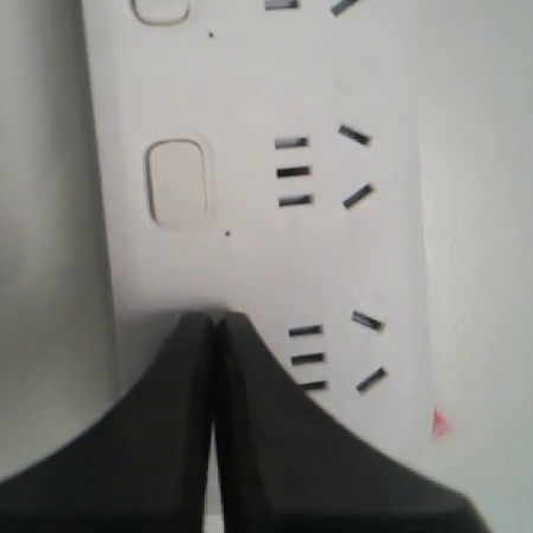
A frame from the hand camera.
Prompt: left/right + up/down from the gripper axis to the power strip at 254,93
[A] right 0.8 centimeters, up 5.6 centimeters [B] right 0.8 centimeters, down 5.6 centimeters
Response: [A]

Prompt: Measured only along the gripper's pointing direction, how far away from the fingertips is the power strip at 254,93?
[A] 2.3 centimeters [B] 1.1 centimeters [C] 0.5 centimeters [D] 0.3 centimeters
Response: [A]

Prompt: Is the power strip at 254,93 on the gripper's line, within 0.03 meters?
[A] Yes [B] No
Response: [B]

